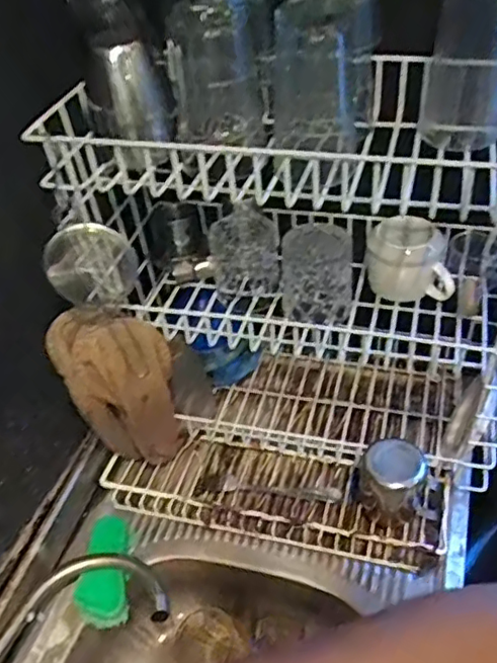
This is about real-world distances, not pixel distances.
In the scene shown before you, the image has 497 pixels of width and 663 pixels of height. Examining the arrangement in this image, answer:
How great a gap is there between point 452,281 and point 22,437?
52.9 cm

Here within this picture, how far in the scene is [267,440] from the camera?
81.2 centimetres

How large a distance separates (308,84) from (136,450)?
49.4 cm

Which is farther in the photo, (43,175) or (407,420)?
(407,420)

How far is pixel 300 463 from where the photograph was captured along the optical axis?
0.797 metres

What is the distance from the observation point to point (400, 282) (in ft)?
2.359

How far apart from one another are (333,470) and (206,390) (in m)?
0.210

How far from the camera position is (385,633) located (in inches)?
11.96

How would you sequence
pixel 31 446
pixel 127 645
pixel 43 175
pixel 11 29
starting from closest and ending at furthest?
1. pixel 11 29
2. pixel 43 175
3. pixel 31 446
4. pixel 127 645

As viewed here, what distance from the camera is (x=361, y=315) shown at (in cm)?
73.1

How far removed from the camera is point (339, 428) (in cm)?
85.3

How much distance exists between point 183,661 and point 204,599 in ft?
0.271

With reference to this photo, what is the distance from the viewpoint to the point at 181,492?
31.44 inches

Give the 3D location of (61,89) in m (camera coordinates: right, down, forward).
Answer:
(-0.171, -0.220, 0.571)

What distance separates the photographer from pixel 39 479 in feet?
2.328

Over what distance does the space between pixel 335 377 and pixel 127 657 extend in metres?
0.478

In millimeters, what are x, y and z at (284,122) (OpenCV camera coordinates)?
(34, -193, 565)

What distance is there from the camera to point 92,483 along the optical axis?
795mm

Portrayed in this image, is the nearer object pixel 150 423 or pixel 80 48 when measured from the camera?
pixel 80 48

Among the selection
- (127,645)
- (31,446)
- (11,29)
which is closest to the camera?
(11,29)

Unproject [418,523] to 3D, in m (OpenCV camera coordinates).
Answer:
(0.214, 0.242, 0.725)

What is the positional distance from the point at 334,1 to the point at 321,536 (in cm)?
56.9

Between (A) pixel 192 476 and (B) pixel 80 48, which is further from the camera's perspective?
(A) pixel 192 476
